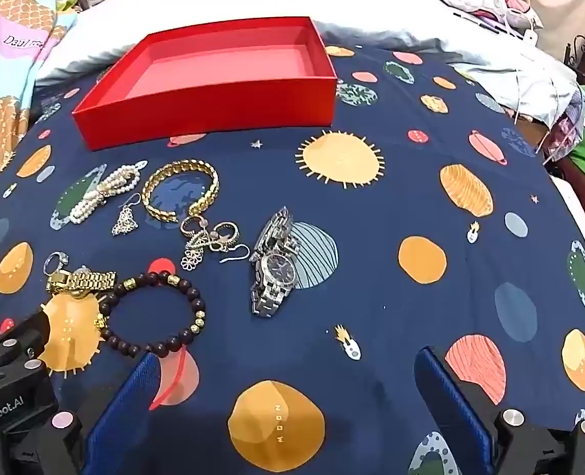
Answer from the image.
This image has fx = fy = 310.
Q1. If I'm looking through this camera, how far away is pixel (390, 399)? Roughly is fine.
A1. 6 in

Q2. If I drew a straight line from pixel (251, 352) to pixel (145, 207), how long would it be? Roughly is fine.
A2. 5 in

Q3. I'd like the distance from the camera to pixel (247, 454). Roughly is fine.
A3. 5 in

